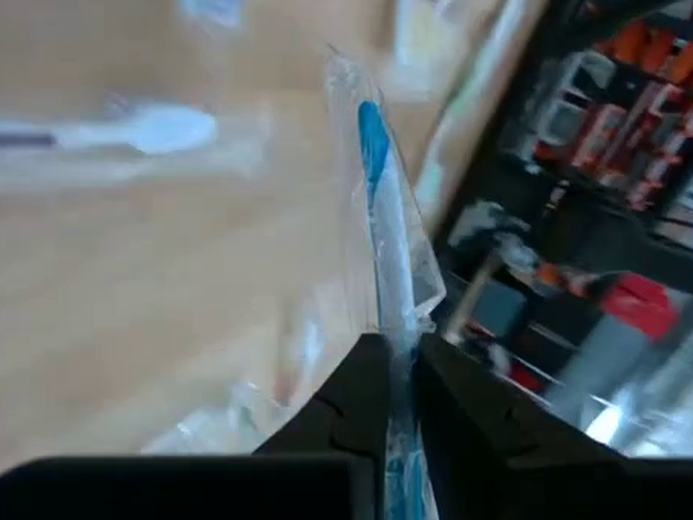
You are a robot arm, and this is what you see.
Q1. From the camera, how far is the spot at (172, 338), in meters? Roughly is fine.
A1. The estimated depth of the spot at (172, 338) from the camera is 0.23m.

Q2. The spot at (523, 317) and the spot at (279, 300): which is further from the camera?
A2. Of the spot at (523, 317) and the spot at (279, 300), the camera is farther from the spot at (523, 317).

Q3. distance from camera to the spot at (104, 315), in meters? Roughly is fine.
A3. Measured from the camera, the spot at (104, 315) is 0.18m away.

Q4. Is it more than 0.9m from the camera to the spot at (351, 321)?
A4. nope

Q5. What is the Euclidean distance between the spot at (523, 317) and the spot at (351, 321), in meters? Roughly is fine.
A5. The distance of the spot at (523, 317) from the spot at (351, 321) is about 1.83m.

